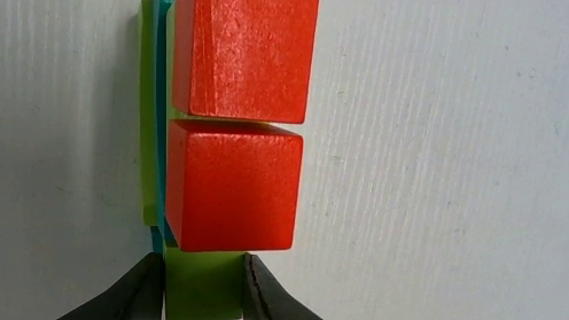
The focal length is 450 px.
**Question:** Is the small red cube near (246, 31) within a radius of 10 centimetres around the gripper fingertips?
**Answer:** yes

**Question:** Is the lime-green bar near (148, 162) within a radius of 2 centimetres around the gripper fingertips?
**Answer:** no

